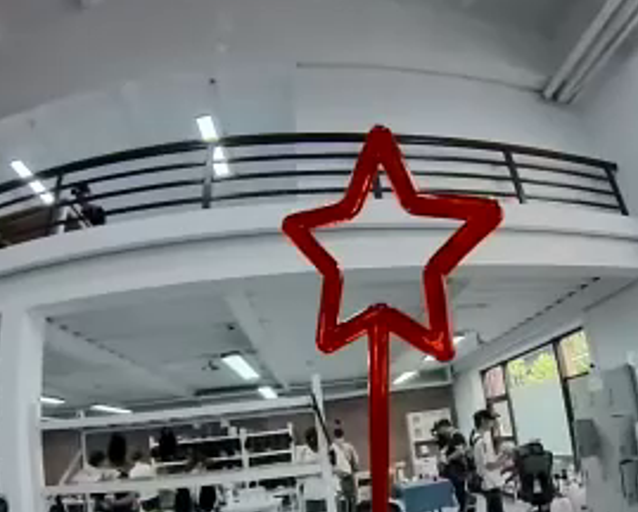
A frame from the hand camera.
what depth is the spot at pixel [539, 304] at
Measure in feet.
14.8
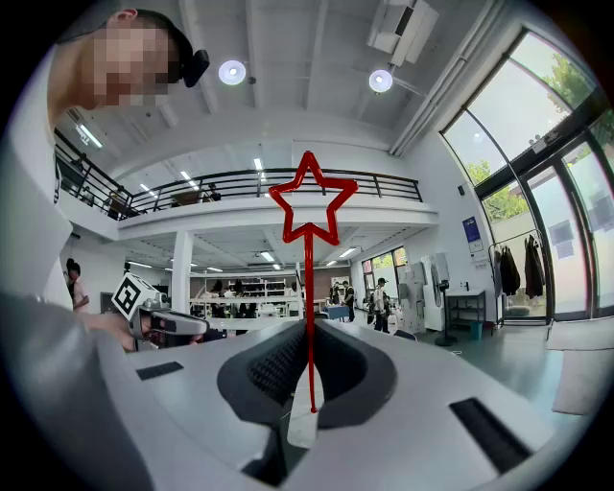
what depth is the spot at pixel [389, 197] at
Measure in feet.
10.8
